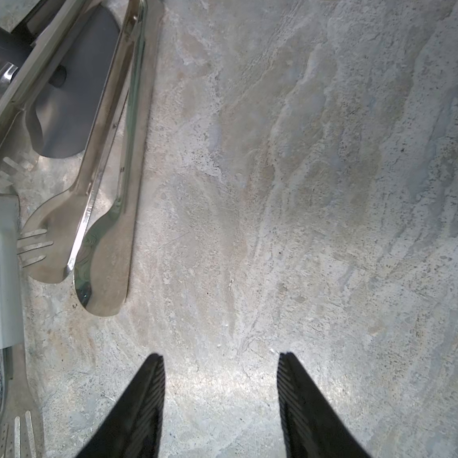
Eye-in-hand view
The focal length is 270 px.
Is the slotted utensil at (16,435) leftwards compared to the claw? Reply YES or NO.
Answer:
YES
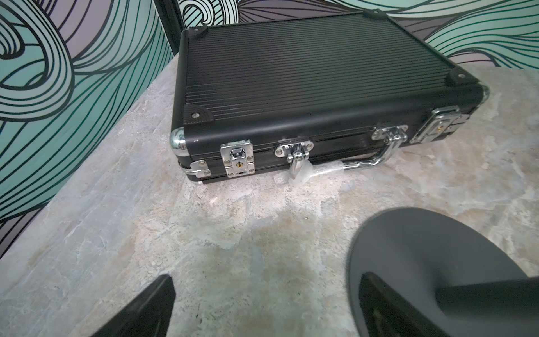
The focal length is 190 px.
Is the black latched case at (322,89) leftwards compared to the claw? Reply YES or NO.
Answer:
NO
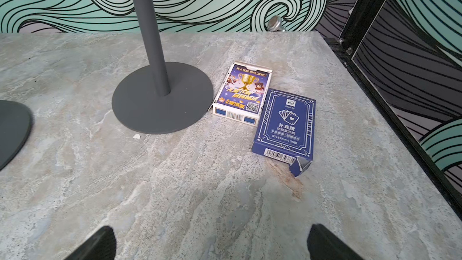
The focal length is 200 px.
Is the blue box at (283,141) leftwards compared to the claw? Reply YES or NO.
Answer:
NO
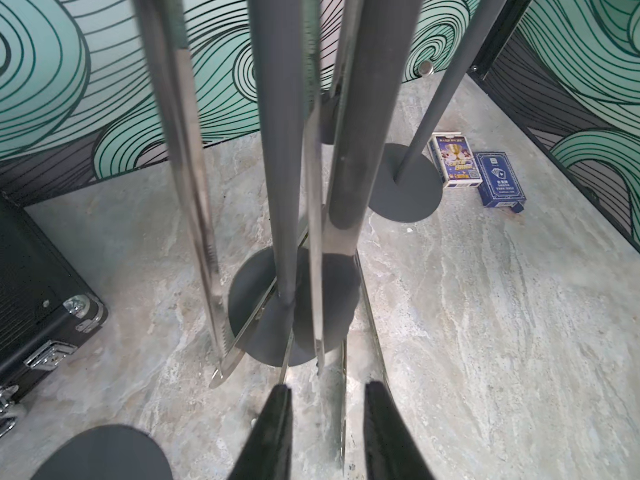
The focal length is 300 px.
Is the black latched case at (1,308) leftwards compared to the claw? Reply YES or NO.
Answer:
YES
